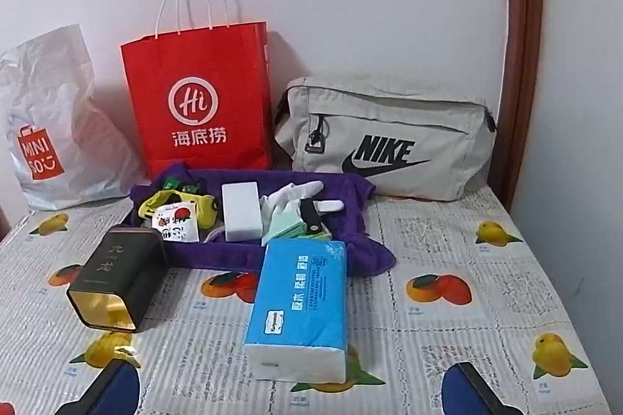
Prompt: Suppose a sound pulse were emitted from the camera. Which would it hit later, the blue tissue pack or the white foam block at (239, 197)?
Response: The white foam block

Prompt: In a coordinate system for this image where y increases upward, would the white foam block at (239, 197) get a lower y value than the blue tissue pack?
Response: No

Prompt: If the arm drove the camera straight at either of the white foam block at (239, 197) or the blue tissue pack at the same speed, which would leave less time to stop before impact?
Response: The blue tissue pack

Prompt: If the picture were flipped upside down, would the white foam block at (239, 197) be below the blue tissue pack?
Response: Yes

